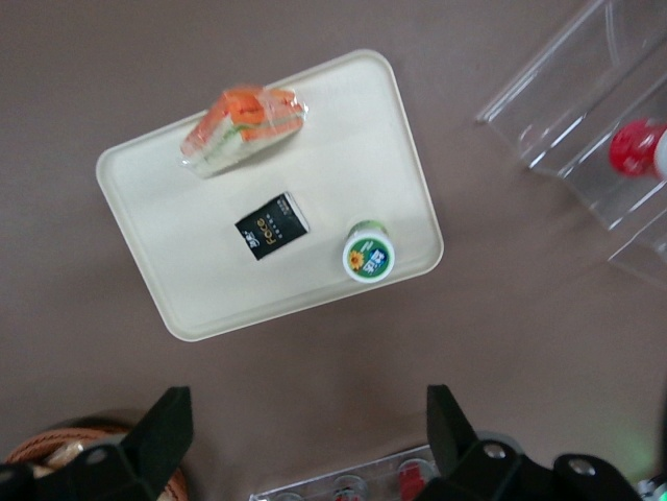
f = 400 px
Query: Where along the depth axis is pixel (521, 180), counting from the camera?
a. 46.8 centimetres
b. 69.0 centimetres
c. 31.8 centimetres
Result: a.
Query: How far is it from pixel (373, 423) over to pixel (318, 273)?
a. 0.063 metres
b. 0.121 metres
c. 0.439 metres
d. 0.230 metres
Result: d.
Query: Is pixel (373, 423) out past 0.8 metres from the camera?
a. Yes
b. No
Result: b.
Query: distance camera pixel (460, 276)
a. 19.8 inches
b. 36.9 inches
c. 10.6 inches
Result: a.
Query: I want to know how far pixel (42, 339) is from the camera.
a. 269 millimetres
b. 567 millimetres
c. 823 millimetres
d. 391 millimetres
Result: b.
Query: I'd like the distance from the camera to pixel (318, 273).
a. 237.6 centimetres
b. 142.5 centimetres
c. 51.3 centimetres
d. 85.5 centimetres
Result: c.
